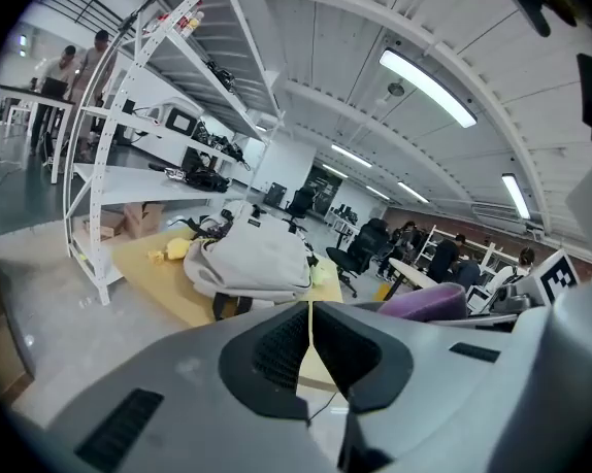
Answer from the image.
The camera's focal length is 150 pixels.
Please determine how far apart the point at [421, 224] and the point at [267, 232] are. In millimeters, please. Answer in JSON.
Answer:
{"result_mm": 5966}
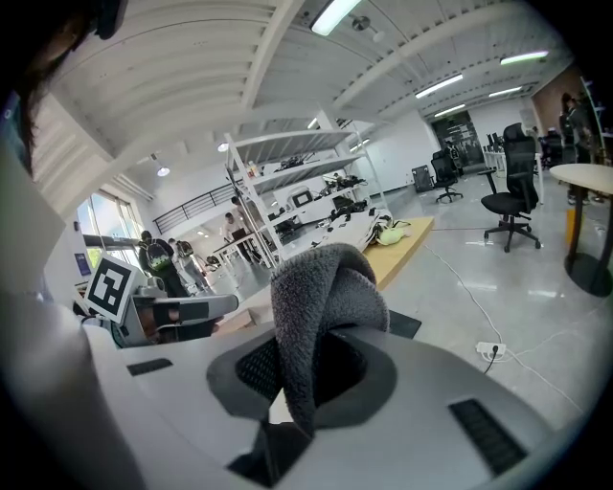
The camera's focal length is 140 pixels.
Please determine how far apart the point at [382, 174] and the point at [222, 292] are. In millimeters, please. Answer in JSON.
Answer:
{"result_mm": 6390}
